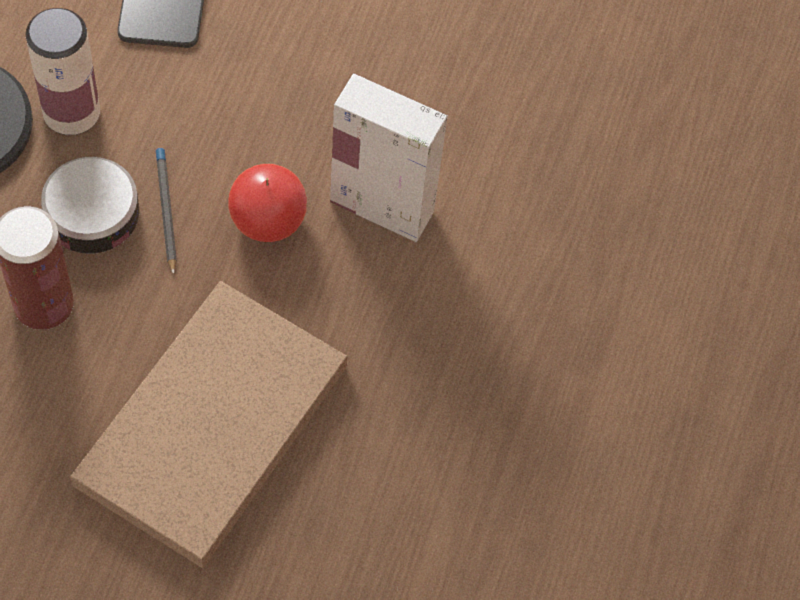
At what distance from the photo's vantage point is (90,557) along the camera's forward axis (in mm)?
1530

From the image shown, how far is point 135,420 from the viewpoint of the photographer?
1560mm

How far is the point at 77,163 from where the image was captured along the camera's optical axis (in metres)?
1.657

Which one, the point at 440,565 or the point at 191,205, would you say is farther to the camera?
the point at 191,205

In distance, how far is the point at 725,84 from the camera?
5.822 feet

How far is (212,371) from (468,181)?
0.310 metres

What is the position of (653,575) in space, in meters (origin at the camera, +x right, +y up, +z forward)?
(0.213, -0.231, 1.549)

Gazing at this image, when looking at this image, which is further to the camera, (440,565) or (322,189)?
(322,189)

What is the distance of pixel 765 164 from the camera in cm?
173.7

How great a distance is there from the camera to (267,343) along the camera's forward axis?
1.599 meters

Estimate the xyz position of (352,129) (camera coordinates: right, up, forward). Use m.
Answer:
(-0.040, 0.145, 1.564)

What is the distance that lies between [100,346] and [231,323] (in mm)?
118

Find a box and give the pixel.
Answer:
(209, 423)

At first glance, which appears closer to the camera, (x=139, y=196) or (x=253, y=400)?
(x=253, y=400)

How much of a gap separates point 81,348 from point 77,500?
0.141 m

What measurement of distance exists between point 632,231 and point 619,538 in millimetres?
298

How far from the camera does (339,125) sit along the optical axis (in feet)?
5.148

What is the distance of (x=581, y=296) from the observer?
1663 mm
